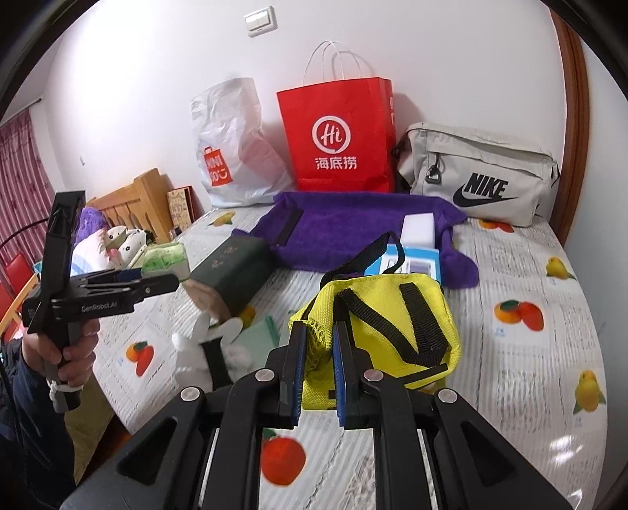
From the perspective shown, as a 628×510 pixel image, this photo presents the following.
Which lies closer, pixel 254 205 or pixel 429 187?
pixel 429 187

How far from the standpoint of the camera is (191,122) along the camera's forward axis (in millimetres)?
460

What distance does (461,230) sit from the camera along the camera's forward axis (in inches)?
15.73

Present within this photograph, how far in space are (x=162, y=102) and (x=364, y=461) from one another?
1145mm

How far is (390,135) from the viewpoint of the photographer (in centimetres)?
44.3

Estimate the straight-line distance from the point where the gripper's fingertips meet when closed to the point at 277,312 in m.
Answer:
0.201

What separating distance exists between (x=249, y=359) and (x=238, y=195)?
437 millimetres

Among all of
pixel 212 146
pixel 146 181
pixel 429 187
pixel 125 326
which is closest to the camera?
pixel 125 326

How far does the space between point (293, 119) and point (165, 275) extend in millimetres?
431

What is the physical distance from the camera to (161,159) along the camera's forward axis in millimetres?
818

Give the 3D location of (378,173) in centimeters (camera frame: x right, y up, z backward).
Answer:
(12.3, 19.5, -47.1)

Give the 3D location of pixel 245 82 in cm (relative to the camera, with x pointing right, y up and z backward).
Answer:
(-16.4, 41.2, -40.7)

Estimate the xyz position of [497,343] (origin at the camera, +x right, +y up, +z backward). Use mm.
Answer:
(210, -91, -219)

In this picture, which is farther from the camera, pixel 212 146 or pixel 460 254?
pixel 212 146

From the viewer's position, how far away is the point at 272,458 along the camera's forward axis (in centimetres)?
17.4

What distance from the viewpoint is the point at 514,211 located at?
363mm

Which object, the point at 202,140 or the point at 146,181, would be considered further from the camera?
the point at 146,181

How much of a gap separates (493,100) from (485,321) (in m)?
0.504

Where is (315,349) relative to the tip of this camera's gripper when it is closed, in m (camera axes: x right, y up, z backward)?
(-0.003, -0.003, 0.017)

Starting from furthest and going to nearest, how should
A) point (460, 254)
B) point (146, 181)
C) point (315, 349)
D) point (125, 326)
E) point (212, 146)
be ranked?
point (146, 181)
point (212, 146)
point (125, 326)
point (460, 254)
point (315, 349)

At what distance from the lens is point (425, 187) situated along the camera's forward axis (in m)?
0.437

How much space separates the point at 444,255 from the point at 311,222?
0.883ft

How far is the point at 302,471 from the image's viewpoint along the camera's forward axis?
0.530 feet

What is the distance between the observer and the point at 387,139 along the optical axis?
17.06 inches

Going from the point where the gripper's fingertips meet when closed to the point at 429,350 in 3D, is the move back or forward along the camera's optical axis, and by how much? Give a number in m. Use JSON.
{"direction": "back", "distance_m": 0.019}

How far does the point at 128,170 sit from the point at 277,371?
1.449 metres

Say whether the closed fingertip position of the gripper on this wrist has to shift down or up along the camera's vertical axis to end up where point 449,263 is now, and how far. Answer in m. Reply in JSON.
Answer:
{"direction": "up", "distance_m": 0.040}
